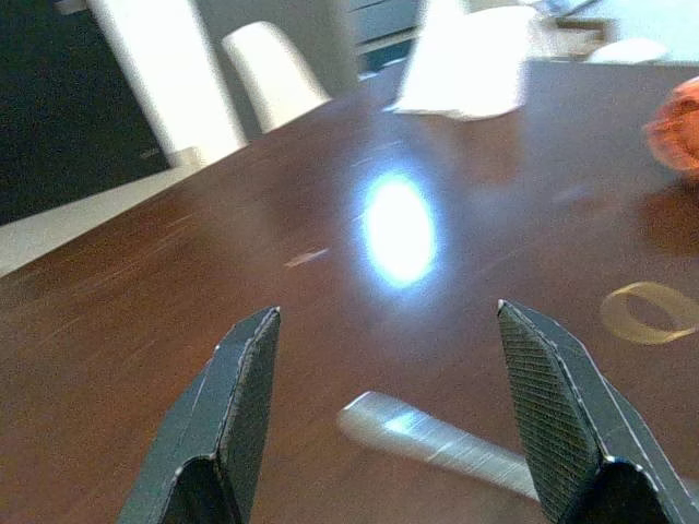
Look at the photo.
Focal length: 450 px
What is the distance between the camera and pixel (175, 273) (cm)? -> Along the camera's viewing axis, pixel (175, 273) is 39.0 centimeters out.
Which is the more faraway one, pixel (620, 254) or pixel (452, 223)? -> In this photo, of pixel (620, 254) and pixel (452, 223), the more distant one is pixel (452, 223).
Looking at this photo, is pixel (346, 462) farther from the camera than pixel (230, 154)? Answer yes or no. -> No.
Is pixel (402, 175) nearer to the camera than pixel (228, 167), or the other way round? -> Of pixel (228, 167) and pixel (402, 175), the lower depth value goes to pixel (402, 175).
What's the as-the-crow-flies distance from pixel (175, 273) to pixel (402, 175) (cm)? -> In the real scene, pixel (175, 273) and pixel (402, 175) are separated by 23.4 centimeters, point to point.
Pixel (620, 254) is how far from pixel (346, 462) (cm)? -> Between pixel (346, 462) and pixel (620, 254), the distance is 21.7 centimeters.
